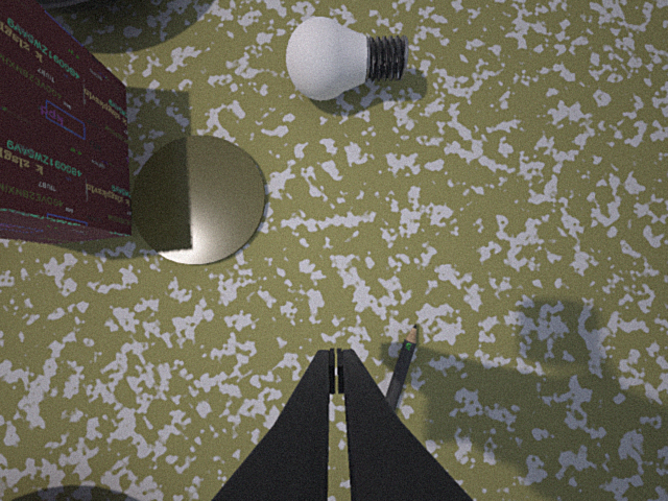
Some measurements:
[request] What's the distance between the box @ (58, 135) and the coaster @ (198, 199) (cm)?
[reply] 7.4 centimeters
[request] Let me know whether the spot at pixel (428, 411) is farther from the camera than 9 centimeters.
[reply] yes
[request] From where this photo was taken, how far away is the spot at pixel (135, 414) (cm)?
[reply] 18.5 centimeters
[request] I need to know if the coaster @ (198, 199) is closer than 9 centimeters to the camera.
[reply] no
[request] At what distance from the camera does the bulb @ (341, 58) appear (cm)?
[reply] 17.1 centimeters
